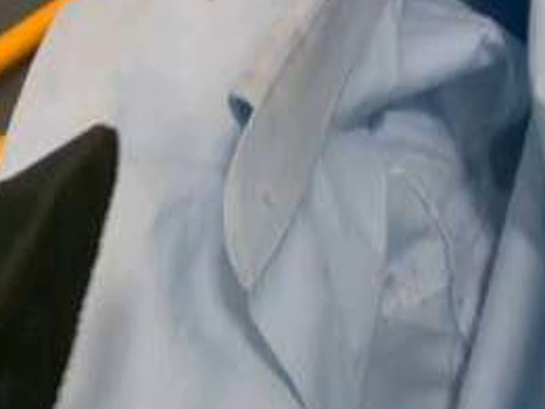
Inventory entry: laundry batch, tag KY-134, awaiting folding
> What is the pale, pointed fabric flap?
A shirt collar
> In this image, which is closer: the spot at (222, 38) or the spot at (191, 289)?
spot at (191, 289)
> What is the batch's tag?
KY-134
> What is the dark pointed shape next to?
Pale fabric
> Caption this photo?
A close-up of a pale, crumpled garment with a pointed collar.
